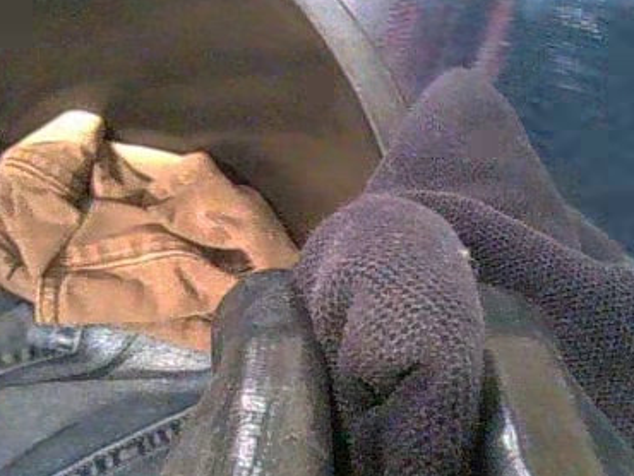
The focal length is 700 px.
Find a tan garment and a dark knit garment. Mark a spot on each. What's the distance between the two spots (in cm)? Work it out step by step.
Tan garment: pixel (93, 232), depth ≈ 30.4 cm
Dark knit garment: pixel (444, 326), depth ≈ 6.6 cm
Gap in the image plane ≈ 10.9 cm
Depth gap = 30.4 - 6.6 = 23.8 cm
Distance = √(gap in the image plane² + depth gap²) = √(10.9² + 23.8²) = 26.2 cm
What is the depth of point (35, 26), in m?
0.252
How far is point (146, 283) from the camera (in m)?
0.299
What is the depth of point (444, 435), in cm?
6.3
